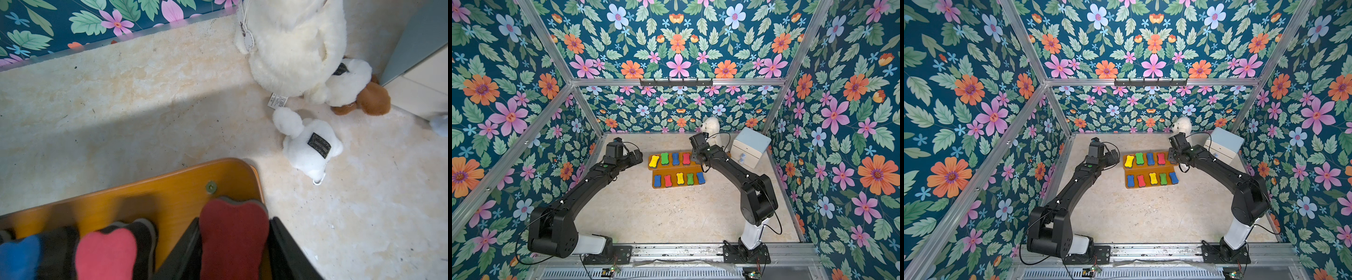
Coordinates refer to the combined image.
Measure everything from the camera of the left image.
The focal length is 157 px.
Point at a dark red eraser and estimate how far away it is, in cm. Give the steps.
Pixel: (234, 237)
Opposite edges: (201, 238), (267, 238)
Size in the image = 267 − 201 = 66 px
Actual size ≈ 3.2 cm
Depth = focal length × actual size ÷ size in the image = 157 × 3.2 ÷ 66 = 7.6 cm
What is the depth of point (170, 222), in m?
0.11
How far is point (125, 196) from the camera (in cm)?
11.4
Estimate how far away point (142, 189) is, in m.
0.11
